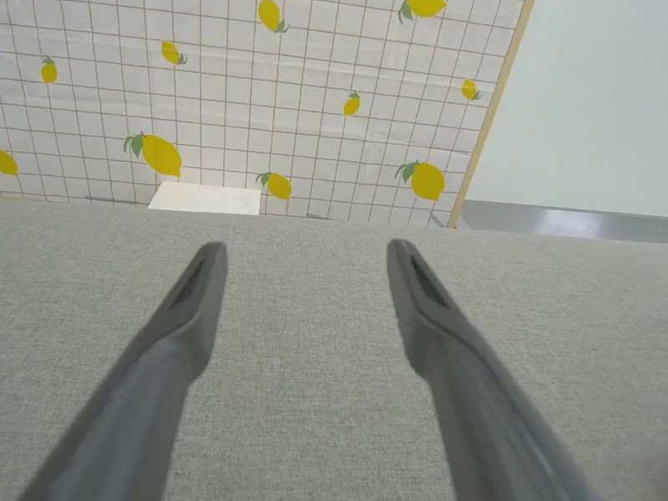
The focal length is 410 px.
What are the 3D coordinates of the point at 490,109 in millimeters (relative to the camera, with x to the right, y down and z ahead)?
(319, -294, 864)

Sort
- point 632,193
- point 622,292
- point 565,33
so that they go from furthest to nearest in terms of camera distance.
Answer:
1. point 632,193
2. point 565,33
3. point 622,292

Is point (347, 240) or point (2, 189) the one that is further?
point (2, 189)

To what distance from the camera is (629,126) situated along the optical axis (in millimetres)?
1129

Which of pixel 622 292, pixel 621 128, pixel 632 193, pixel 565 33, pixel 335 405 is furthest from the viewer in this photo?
pixel 632 193

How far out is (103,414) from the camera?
6.2 cm

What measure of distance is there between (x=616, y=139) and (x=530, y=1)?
57.6 centimetres

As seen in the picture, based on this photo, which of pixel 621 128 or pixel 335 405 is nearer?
pixel 335 405

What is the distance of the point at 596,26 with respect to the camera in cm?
96.6

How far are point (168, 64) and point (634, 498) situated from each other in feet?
2.749

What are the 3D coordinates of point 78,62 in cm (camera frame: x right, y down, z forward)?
(-48.3, -35.6, 70.2)

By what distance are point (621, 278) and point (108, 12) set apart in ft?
2.779

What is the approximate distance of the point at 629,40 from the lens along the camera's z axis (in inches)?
39.11

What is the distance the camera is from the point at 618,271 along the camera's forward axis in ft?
1.394

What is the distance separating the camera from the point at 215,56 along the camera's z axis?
0.733 metres

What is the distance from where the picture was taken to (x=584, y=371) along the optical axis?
0.292 m

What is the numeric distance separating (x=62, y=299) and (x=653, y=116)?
1388 millimetres

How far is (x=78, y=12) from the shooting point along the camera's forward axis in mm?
655

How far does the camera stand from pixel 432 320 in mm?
93

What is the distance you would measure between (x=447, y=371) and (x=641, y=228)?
1501 mm

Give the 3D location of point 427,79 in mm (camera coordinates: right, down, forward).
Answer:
(181, -341, 813)

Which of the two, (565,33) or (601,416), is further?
(565,33)

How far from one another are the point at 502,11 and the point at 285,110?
443 millimetres
